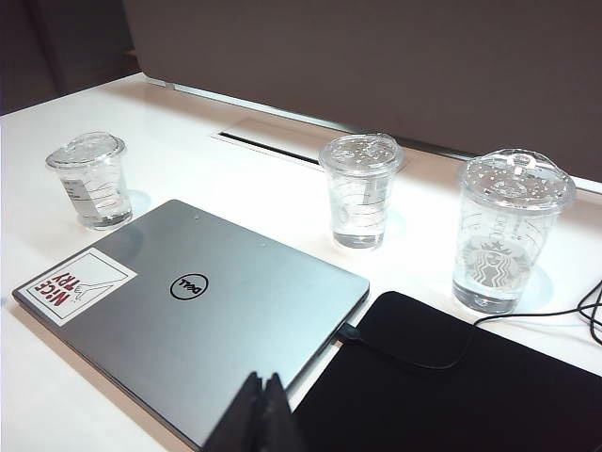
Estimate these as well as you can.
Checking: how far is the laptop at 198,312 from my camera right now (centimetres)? Approx. 43.3 cm.
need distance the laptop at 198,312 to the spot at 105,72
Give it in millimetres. Approx. 1938 mm.
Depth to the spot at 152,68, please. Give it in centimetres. Approx. 110.1 cm.
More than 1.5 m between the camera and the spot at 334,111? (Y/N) N.
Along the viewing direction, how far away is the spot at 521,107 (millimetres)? Approx. 623 mm.
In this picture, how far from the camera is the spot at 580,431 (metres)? Approx. 0.334 m.
